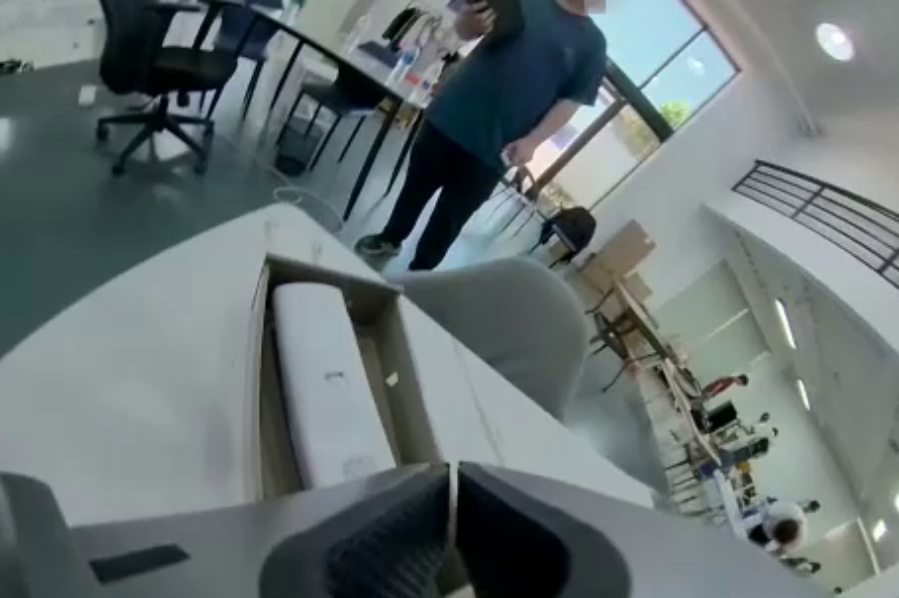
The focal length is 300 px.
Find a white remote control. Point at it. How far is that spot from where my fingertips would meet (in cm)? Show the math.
Where the fingertips would meet: pixel (434, 459), depth: about 10.7 cm
White remote control: pixel (323, 383), depth: about 14.3 cm
Forward = object depth - fingertip depth = 14.3 - 10.7 = 3.6 cm
Right of the fingertips: about -5.9 cm
Down from the fingertips: about -2.0 cm
Distance = sqrt(forward^2 + right^2 + down^2) = sqrt(3.6^2 + (-5.9)^2 + (-2.0)^2) = 7.2 cm
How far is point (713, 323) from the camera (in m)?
4.535
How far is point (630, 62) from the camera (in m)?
3.071
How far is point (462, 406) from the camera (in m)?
0.262
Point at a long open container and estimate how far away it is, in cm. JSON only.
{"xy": [399, 367], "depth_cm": 20.7}
